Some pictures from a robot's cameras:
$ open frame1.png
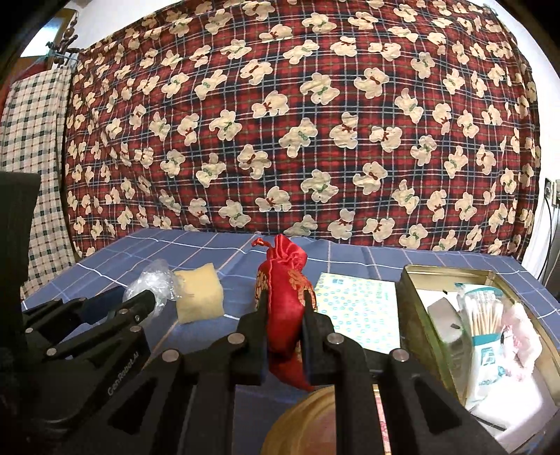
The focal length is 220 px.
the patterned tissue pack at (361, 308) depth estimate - 7 inches.
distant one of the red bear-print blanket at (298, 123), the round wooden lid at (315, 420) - The red bear-print blanket.
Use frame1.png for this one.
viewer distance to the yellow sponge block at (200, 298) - 9 inches.
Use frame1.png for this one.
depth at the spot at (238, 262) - 15 inches.
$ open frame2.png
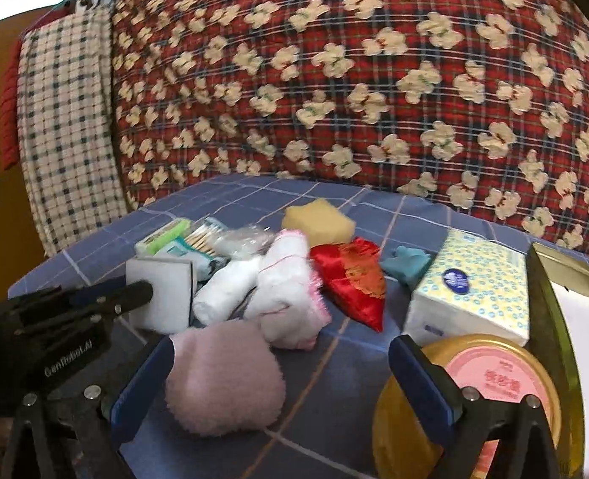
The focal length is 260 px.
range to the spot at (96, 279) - 10 inches.
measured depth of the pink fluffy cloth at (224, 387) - 5 inches.
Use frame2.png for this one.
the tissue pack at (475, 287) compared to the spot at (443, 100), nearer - The tissue pack at (475, 287).
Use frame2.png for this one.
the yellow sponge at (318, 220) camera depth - 11 inches.
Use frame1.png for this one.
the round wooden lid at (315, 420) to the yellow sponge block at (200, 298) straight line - 7 inches.
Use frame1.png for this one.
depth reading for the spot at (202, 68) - 14 inches.
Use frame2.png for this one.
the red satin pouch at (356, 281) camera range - 8 inches.
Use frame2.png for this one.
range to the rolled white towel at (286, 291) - 6 inches.
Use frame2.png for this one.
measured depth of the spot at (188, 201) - 18 inches.
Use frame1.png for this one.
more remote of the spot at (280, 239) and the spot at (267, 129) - The spot at (267, 129).
